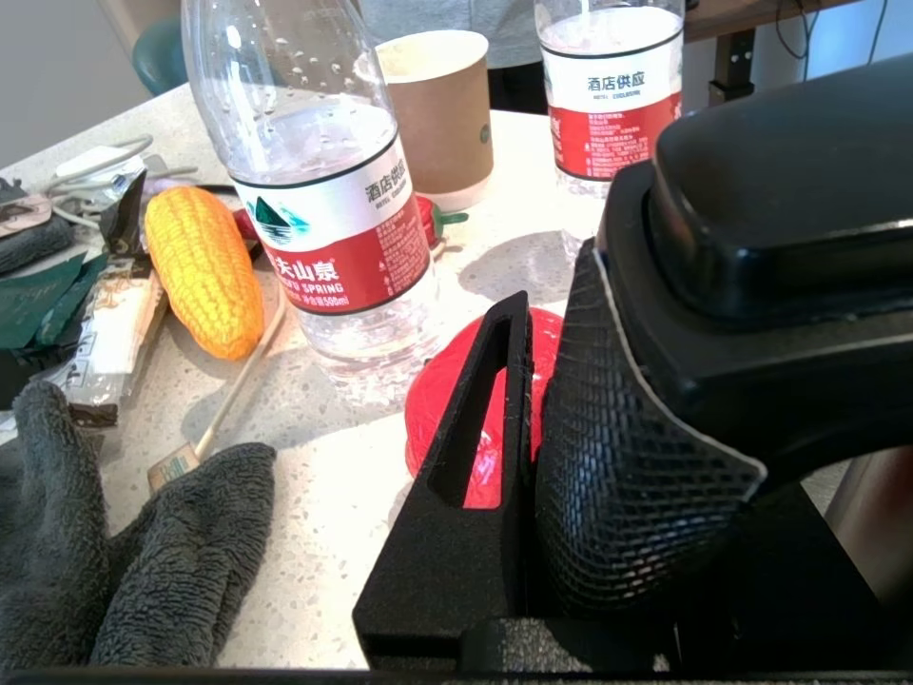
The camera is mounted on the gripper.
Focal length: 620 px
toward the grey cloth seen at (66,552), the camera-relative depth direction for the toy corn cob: closer
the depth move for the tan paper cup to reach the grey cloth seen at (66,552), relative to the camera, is closer
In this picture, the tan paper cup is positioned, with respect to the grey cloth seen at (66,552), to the right.
